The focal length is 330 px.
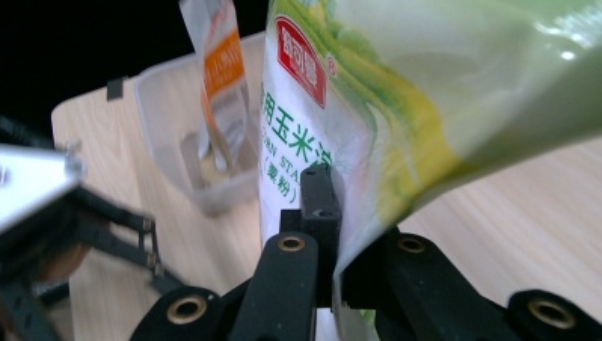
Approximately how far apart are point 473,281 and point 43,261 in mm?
306

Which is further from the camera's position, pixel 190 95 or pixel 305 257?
pixel 190 95

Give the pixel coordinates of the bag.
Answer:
(371, 97)

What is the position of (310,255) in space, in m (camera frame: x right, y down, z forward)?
(0.002, 0.017, 0.067)

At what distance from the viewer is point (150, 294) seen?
0.287m

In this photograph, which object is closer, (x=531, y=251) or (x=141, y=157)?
(x=531, y=251)

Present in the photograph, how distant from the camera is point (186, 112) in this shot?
1.212 feet

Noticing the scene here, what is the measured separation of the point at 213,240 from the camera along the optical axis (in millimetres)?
315

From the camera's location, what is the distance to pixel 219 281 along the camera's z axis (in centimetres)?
29.1

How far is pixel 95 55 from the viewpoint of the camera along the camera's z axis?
0.813 meters

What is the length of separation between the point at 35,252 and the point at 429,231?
293 mm

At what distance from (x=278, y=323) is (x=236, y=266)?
262 millimetres

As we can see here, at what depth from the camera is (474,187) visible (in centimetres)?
33.4

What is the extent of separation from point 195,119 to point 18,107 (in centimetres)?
75.6

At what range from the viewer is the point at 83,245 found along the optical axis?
18.8 centimetres

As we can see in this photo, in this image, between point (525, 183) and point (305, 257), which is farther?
point (525, 183)

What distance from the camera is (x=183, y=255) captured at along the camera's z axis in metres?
0.308

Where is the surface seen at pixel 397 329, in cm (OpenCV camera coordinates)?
(2.0, 3.3, 6.8)
